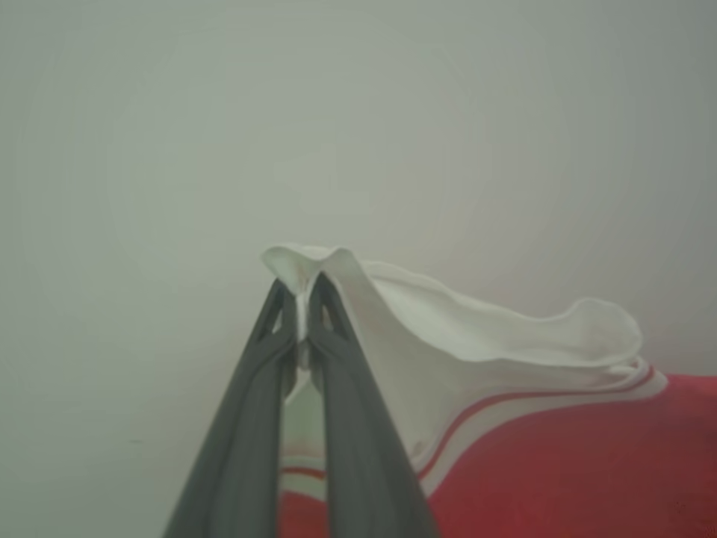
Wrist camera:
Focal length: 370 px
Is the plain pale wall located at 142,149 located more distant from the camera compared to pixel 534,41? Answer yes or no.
No.

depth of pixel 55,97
7.3 inches.

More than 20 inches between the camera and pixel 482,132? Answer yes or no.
No.

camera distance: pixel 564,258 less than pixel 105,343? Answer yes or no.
No.

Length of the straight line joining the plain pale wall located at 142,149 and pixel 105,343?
4.9 inches.

